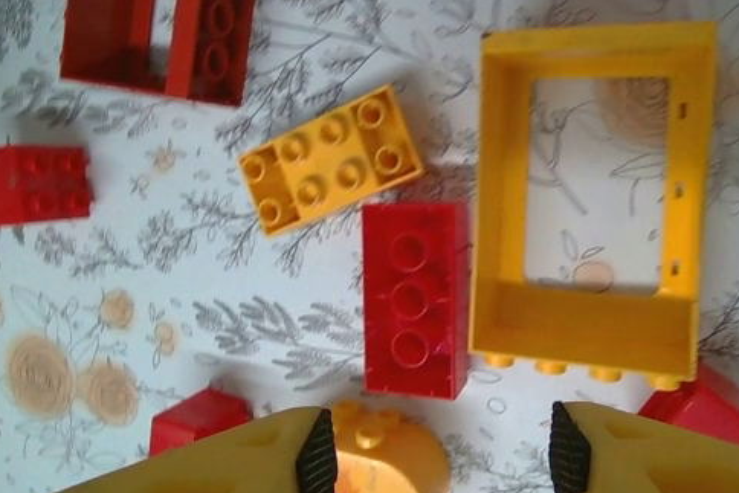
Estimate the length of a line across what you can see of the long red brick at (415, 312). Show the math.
Actual span ≈ 6.3 cm
Opposite edges: (415, 203), (415, 396)
Span in the image = 396 - 203 = 193 px
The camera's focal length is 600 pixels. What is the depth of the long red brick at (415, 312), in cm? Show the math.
Depth = focal length · actual span / span in the image = 600 · 6.3 / 193 = 19.6 cm
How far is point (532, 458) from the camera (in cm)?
20.9
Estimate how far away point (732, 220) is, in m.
0.186
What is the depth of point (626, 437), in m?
0.077
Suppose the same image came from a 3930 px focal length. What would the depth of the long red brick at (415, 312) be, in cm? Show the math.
Depth = focal length · actual span / span in the image = 3930 · 6.3 / 193 = 128.3 cm
